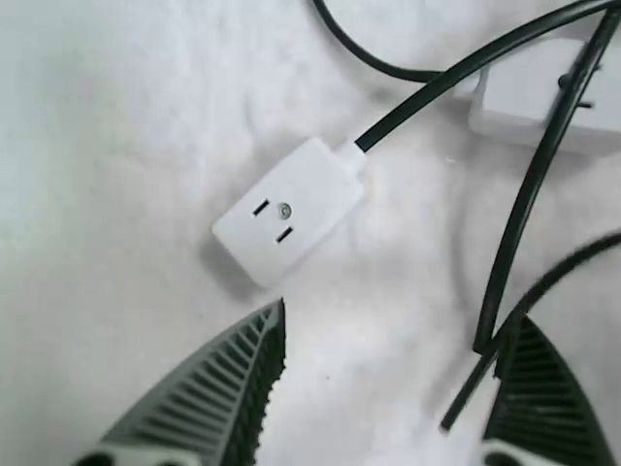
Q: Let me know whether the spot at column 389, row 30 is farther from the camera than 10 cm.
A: Yes
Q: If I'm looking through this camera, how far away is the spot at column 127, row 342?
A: 15.4 cm or so.
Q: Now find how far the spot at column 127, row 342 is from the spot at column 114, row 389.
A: 1.8 cm
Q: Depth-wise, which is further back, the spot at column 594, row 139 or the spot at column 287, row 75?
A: The spot at column 287, row 75, it's more distant.
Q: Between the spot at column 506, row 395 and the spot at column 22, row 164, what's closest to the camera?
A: The spot at column 506, row 395, by the look of it.
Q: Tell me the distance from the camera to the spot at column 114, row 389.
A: Approximately 15.6 cm.
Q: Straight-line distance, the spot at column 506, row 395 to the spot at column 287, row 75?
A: Roughly 10.9 cm.
